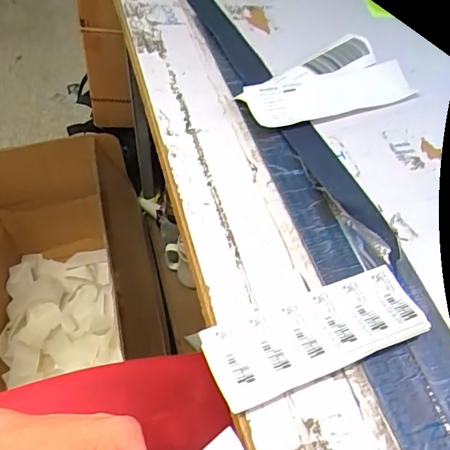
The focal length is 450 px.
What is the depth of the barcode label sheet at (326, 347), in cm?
31.3
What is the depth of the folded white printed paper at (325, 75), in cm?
51.0
